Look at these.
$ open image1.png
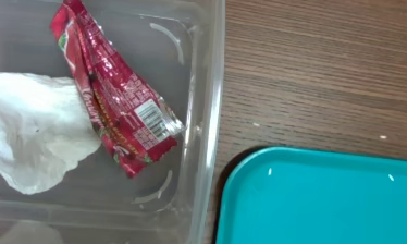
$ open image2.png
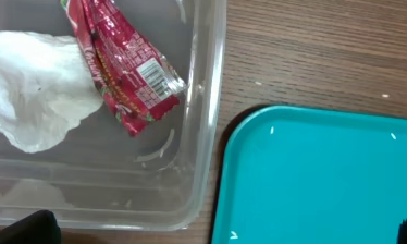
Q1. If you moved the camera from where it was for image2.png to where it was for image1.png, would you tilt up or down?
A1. Up.

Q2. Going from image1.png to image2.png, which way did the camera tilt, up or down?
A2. Down.

